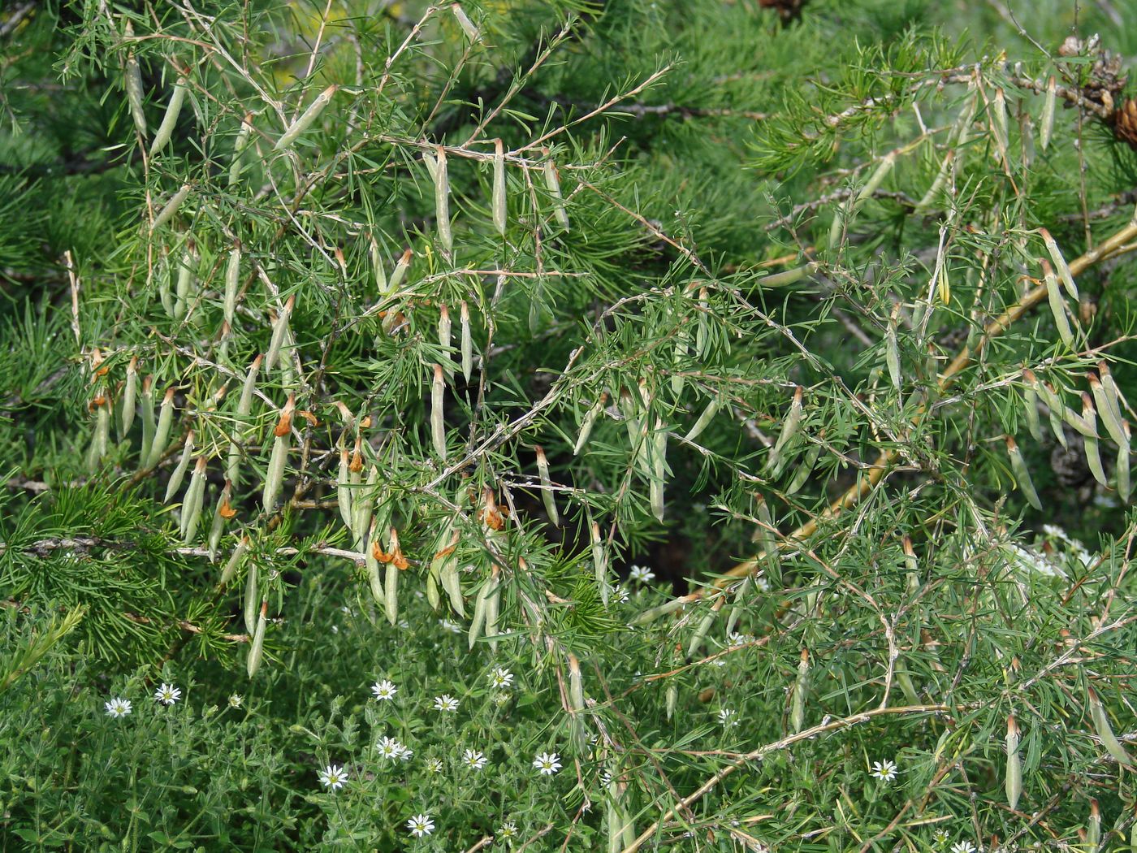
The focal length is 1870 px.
**Is the distance from the camera to point (853, 120) smaller than the distance from the camera to the elongated seed pod @ (278, 456)?
[A] No [B] Yes**
[A] No

**Please tell me the depth of the green seed pod @ (134, 87) as seen from the camera.
[A] 364 mm [B] 562 mm [C] 868 mm [D] 1341 mm**
[B] 562 mm

**what depth is point (251, 550) at
[A] 550 mm [B] 392 mm [C] 279 mm**
[A] 550 mm

**Estimate the camera's range to point (1001, 547).
[A] 801 mm [B] 532 mm**
[B] 532 mm

**What depth would a depth sensor at the camera report for point (92, 573)?
[A] 330 mm [B] 571 mm**
[B] 571 mm

